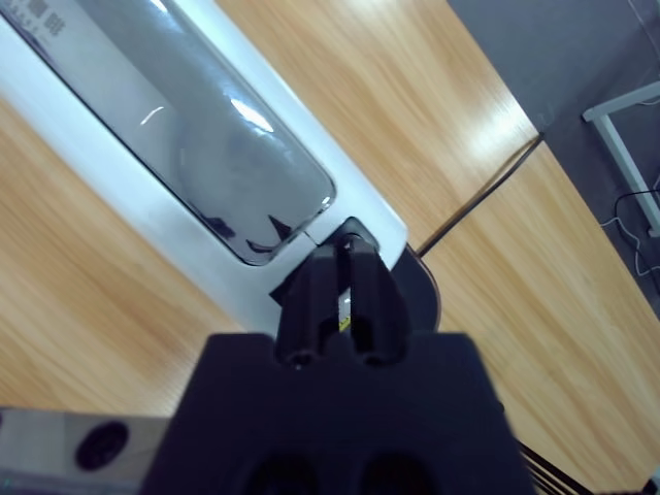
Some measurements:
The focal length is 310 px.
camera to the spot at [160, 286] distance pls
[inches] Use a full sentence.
The spot at [160, 286] has a depth from the camera of 12.1 in.

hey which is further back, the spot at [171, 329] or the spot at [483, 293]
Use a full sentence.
Between the spot at [483, 293] and the spot at [171, 329], the one that lies farther from the camera is the spot at [483, 293].

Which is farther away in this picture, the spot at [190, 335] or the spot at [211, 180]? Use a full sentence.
Between the spot at [190, 335] and the spot at [211, 180], the greater distance from the camera belongs to the spot at [190, 335].

